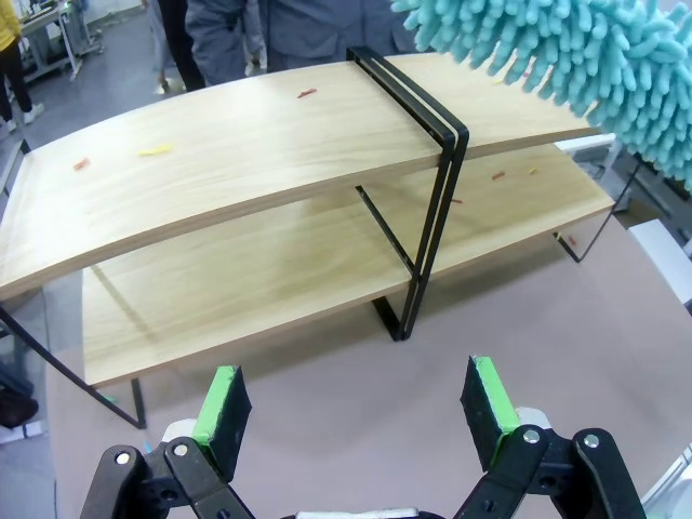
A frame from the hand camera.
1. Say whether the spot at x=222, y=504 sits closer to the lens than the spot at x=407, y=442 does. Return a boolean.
True
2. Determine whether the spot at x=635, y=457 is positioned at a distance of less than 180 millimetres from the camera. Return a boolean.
False
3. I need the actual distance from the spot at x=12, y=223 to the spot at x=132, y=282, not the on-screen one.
196 millimetres.
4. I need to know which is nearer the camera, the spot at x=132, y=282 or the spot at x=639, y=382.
The spot at x=132, y=282.
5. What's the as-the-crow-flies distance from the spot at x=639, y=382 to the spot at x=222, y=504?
723 millimetres.
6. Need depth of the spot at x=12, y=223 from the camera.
258 millimetres.
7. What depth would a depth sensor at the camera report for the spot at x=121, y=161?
302 millimetres.
